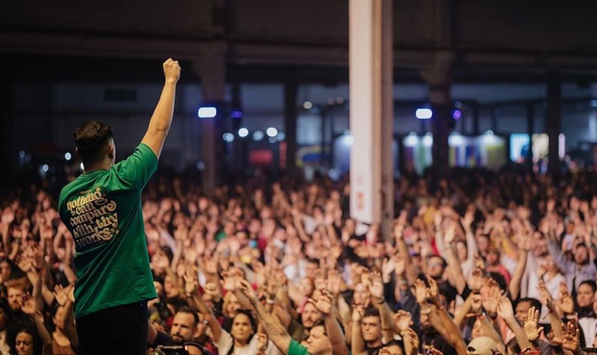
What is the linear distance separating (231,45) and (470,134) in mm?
13928

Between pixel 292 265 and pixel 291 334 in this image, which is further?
pixel 292 265

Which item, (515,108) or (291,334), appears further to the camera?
(515,108)

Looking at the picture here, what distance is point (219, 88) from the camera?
1872cm

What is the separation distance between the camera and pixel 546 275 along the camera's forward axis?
8047mm

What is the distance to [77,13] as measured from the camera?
1741cm

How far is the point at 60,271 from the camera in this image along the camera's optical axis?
28.4ft

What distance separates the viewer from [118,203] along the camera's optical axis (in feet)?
11.5

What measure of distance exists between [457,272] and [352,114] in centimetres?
394

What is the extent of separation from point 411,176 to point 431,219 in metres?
8.00

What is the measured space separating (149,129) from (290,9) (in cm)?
1589

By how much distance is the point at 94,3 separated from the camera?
57.7 feet

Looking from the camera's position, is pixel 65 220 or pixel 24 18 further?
pixel 24 18

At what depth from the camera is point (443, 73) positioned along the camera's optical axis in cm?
2041

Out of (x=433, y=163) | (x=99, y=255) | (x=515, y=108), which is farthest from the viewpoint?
(x=515, y=108)

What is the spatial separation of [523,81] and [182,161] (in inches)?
621

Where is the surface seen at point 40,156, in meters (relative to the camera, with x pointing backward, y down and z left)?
(-28.92, -0.70, 8.65)

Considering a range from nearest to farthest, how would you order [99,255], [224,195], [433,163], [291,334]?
[99,255] → [291,334] → [224,195] → [433,163]

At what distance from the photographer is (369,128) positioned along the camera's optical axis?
1116 centimetres

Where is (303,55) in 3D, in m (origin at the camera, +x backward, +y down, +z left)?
(-19.33, -2.73, -0.10)

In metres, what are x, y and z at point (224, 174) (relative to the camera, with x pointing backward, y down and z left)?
(-19.91, -0.07, 1.70)

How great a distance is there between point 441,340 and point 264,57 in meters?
13.6

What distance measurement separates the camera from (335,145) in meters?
34.1
